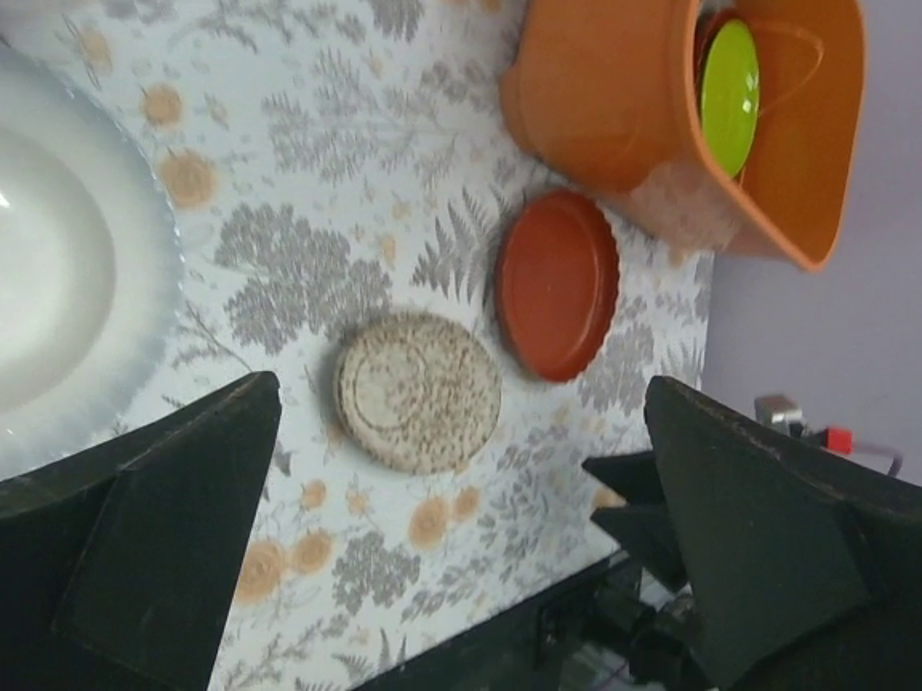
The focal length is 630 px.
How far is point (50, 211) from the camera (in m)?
0.279
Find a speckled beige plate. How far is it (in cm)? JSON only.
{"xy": [418, 386], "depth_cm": 46.3}
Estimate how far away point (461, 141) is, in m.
0.476
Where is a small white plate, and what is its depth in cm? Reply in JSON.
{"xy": [72, 235], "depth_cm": 28.4}
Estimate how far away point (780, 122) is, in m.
0.691
